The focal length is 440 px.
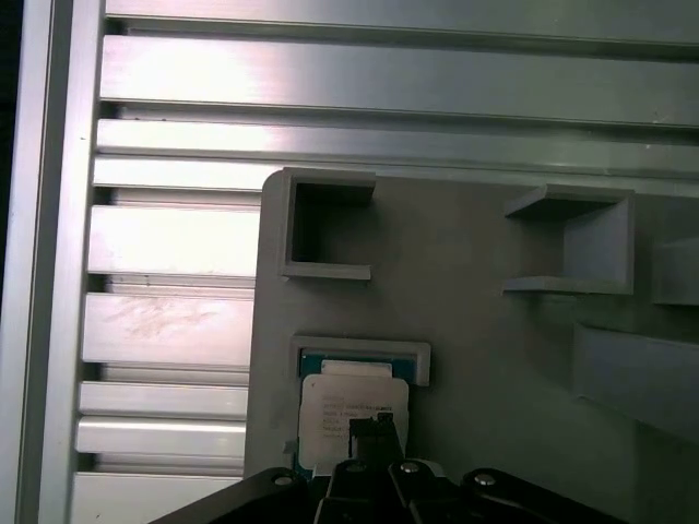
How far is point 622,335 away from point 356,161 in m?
0.13

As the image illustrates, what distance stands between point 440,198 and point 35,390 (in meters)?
0.20

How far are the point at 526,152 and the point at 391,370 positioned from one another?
0.12m

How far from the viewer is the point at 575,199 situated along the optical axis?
6.14 inches

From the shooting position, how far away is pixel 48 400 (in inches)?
7.56

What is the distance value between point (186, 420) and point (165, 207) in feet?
0.32

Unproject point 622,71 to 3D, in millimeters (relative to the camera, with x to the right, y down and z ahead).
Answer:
(131, -93, 204)

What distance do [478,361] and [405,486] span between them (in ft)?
0.31

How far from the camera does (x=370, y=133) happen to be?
7.92 inches

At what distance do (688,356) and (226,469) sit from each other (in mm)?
181

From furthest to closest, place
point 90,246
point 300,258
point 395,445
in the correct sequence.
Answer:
point 90,246 > point 300,258 > point 395,445

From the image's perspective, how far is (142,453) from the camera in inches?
7.58

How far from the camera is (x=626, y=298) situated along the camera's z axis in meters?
0.19

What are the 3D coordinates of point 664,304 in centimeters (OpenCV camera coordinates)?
(13.9, 1.6, 18.7)

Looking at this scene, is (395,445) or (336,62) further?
(336,62)

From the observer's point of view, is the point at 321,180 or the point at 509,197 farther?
the point at 509,197

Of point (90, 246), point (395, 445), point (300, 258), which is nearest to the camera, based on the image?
point (395, 445)

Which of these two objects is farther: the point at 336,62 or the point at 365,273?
the point at 336,62

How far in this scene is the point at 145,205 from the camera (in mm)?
200

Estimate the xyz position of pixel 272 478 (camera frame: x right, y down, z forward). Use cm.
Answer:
(-1.8, 5.1, 10.4)

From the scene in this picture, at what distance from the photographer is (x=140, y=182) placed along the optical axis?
0.651ft

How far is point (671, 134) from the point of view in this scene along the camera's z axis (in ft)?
0.67

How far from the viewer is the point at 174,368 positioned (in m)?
0.20
